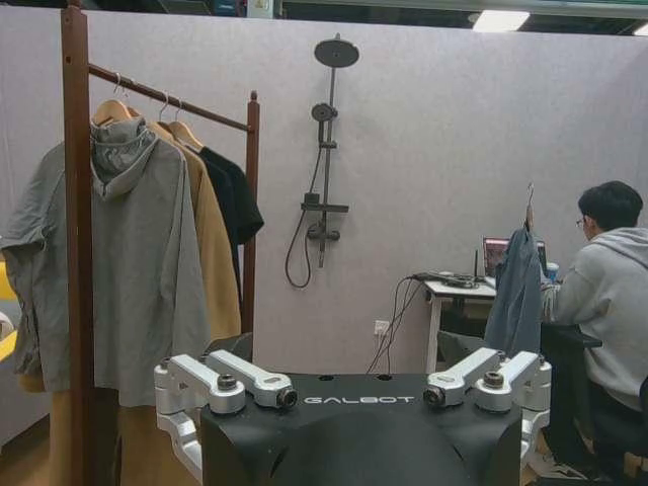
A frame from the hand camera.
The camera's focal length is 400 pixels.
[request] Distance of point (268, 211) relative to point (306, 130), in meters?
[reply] 0.532 meters
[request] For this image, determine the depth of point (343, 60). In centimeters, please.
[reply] 202.1 centimeters
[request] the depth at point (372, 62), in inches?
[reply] 91.6 inches
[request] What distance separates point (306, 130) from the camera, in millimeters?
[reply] 2376 millimeters
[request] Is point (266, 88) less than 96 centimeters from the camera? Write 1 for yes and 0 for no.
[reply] 0
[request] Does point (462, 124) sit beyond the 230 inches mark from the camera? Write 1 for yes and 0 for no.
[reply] 0
